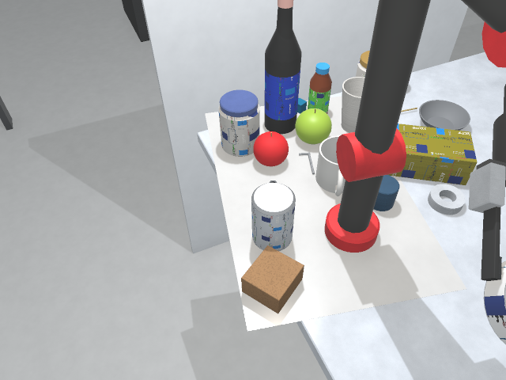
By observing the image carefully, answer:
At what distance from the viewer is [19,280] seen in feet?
5.94

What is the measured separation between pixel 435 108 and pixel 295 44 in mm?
403

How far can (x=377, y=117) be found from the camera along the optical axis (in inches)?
22.67

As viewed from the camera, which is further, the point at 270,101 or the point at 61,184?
the point at 61,184

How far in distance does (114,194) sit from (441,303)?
1768mm

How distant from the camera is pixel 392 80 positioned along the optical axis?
53.4 cm

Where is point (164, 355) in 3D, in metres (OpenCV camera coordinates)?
(-0.330, 0.611, 1.585)

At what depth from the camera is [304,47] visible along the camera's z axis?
4.548 feet

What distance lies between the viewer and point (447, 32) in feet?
5.28

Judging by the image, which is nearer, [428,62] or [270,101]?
[270,101]

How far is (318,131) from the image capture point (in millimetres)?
918

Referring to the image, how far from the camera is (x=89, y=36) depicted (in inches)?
129.08

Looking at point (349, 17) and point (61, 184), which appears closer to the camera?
point (349, 17)

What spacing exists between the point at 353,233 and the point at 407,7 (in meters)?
0.40

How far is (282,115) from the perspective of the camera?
958mm

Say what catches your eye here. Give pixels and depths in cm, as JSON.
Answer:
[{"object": "jar", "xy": [239, 122], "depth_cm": 86.8}, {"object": "box", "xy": [272, 279], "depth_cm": 68.2}]

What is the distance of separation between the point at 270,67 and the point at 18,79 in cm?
260.9

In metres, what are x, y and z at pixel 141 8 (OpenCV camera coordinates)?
(-0.793, -1.287, 3.034)
